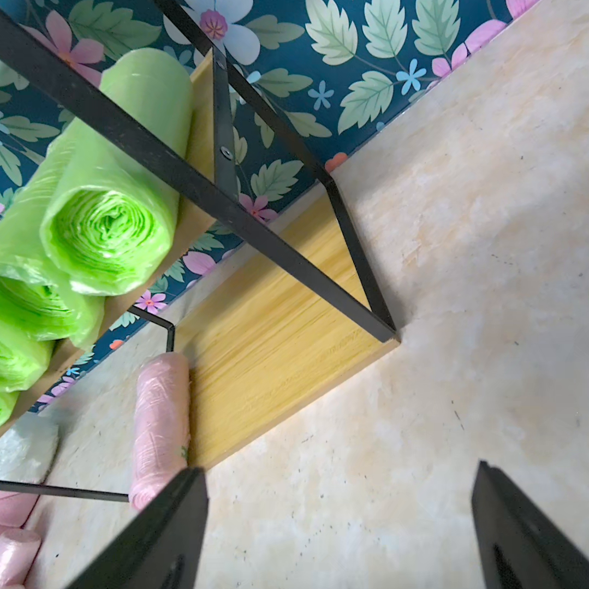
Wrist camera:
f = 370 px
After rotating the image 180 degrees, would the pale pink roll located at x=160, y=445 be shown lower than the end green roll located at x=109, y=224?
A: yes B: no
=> B: no
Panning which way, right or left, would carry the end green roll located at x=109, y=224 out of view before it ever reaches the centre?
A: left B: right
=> B: right
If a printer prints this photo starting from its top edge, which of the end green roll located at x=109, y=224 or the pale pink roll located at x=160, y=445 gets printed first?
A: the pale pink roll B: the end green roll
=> B: the end green roll
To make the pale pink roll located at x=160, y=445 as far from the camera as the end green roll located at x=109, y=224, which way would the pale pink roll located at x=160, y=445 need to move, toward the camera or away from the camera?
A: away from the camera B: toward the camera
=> B: toward the camera
